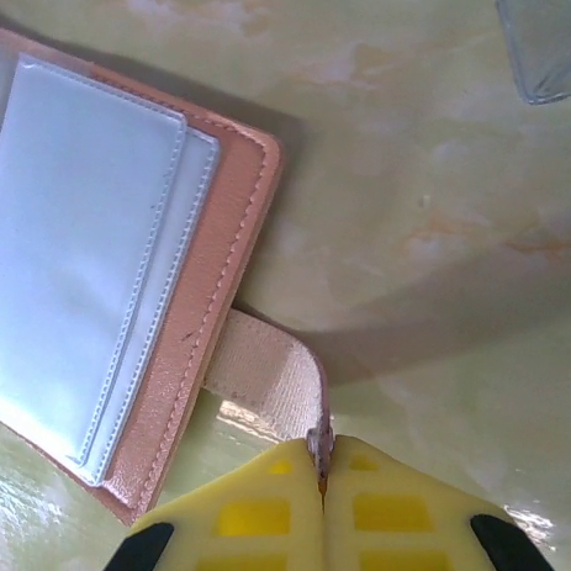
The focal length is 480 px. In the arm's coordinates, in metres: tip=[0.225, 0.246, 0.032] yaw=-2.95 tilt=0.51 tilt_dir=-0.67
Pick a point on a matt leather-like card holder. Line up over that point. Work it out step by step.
Matt leather-like card holder: pixel (90, 207)
Where the gripper would land: (350, 427)
Error right in the image ≈ -0.062 m
Error up in the image ≈ 0.054 m
Image right, in the arm's axes = (cos(yaw), sin(yaw)) = (cos(-2.95), sin(-2.95)) = (-0.982, -0.190)
Image up, in the arm's axes = (-sin(yaw), cos(yaw)) = (0.190, -0.982)
Move = error right × image right + error up × image up = -0.062 × (-0.982, -0.190) + 0.054 × (0.190, -0.982) = (0.071, -0.041) m
Goal = tip + move = (0.225, 0.246) + (0.071, -0.041) = (0.296, 0.205) m
Distance to move = √(0.071² + (-0.041)²) = 0.082 m
Lined up to begin with (within 0.02 m)? 0.082 ≥ 0.02, so no
